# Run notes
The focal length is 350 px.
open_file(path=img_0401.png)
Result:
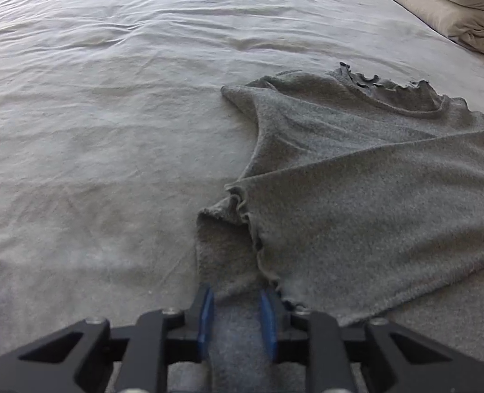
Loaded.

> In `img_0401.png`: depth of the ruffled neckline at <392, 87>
333 mm
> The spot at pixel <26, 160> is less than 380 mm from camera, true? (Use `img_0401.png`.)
yep
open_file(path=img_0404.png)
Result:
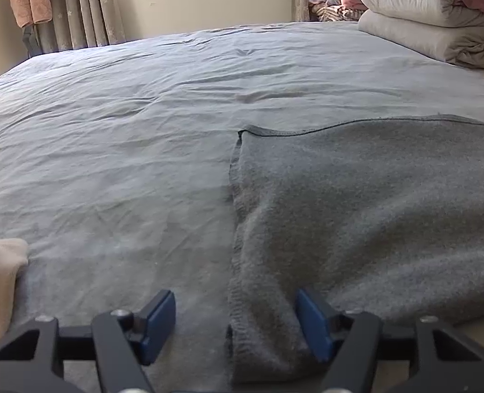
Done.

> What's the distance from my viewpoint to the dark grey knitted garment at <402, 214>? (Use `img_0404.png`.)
198 mm
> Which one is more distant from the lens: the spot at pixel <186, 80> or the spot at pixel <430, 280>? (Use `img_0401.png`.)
the spot at pixel <186, 80>
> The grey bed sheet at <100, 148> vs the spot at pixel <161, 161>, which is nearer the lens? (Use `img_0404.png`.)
the spot at pixel <161, 161>
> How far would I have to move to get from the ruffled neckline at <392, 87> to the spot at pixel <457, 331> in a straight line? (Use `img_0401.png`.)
263 mm
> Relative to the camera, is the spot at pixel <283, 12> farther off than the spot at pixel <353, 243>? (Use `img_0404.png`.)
yep
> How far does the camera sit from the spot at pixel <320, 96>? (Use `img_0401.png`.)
306 mm
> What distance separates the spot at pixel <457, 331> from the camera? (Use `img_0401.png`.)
155 mm
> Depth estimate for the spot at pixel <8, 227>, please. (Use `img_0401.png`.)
173 mm
